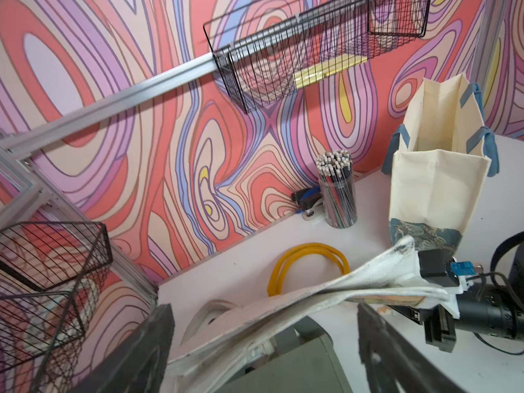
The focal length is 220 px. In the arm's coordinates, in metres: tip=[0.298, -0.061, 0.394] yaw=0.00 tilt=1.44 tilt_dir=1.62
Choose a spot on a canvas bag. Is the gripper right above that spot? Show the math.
Canvas bag: pixel (442, 154)
Where the gripper would land: below the image
Gap right in the image ≈ 0.255 m
Gap up in the image ≈ 0.268 m
Image right, in the arm's axes = (cos(yaw), sin(yaw)) = (cos(0.00), sin(0.00)) = (1.000, 0.000)
Image up, in the arm's axes = (-sin(yaw), cos(yaw)) = (0.000, 1.000)
Move = gap right × image right + gap up × image up = 0.255 × (1.000, 0.000) + 0.268 × (0.000, 1.000) = (0.255, 0.268) m
Goal = tip + move = (0.298, -0.061) + (0.255, 0.268) = (0.553, 0.207) m
Distance to move = √(0.255² + 0.268²) = 0.370 m
Lined up (within 0.02 m)? 0.370 ≥ 0.02, so no
